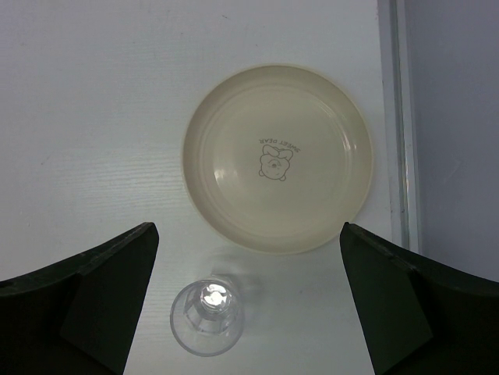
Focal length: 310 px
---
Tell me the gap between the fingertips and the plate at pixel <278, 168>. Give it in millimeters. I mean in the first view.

Around 193 mm

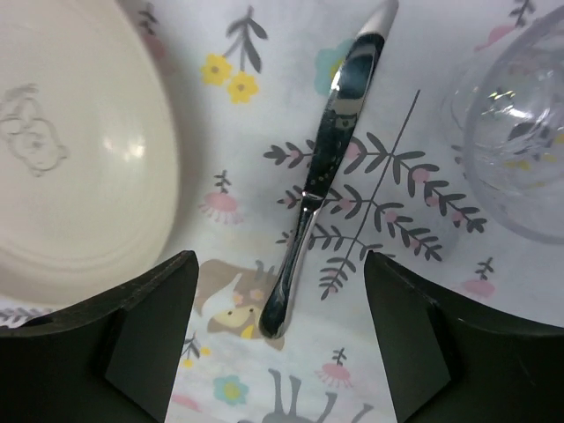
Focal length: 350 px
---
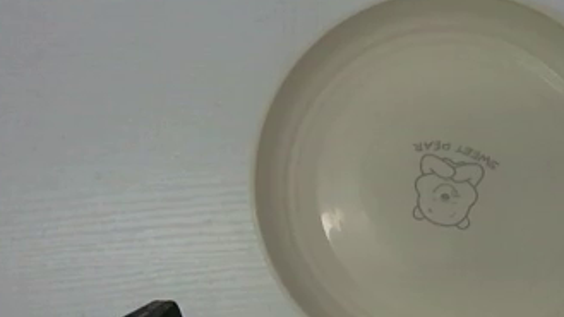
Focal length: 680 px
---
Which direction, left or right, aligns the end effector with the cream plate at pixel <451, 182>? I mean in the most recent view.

Right

